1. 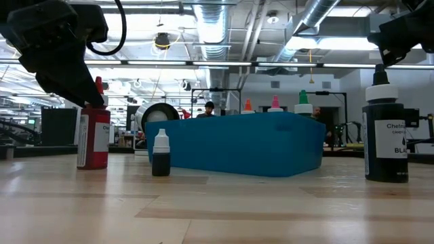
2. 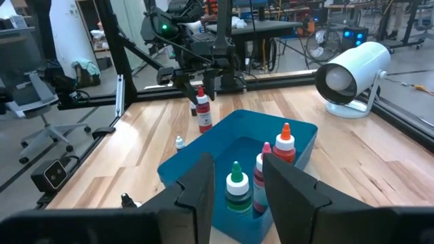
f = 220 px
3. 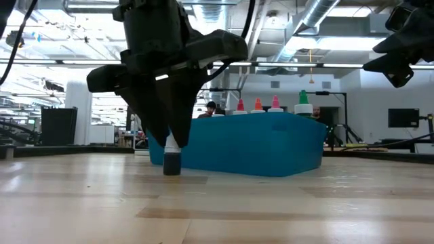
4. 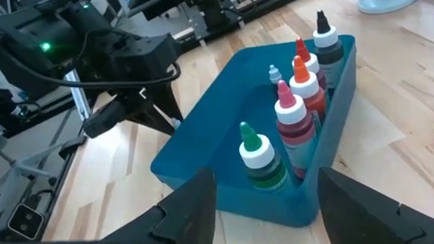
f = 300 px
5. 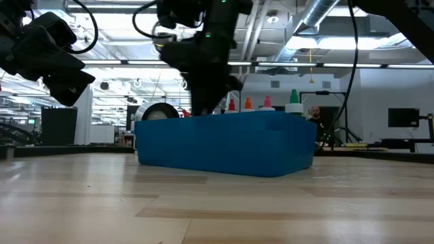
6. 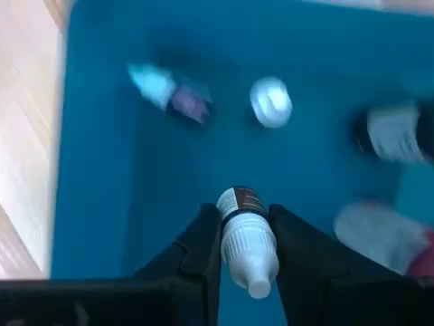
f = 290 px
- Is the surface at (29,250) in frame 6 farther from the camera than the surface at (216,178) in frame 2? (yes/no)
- No
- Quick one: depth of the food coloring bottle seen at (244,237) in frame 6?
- 85 millimetres
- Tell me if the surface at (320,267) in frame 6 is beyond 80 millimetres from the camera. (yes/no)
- No
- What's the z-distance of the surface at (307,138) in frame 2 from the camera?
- 429 millimetres
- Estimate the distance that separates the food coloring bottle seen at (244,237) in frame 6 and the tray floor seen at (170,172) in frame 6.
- 103 millimetres
